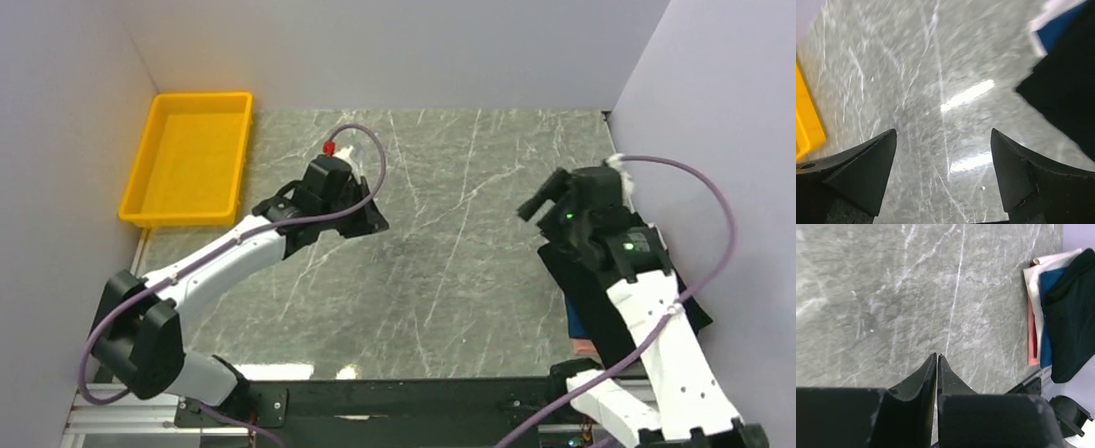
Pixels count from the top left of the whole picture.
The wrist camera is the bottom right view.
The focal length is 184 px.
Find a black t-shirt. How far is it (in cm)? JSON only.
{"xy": [1074, 317], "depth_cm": 38.0}
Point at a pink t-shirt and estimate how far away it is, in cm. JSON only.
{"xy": [1033, 340], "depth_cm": 48.9}
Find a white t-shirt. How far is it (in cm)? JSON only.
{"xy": [1034, 284], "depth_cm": 41.6}
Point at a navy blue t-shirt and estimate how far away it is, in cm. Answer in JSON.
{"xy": [1050, 284], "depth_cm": 40.2}
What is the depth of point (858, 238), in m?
0.239
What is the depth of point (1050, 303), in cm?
38.3
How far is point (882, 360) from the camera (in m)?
0.281
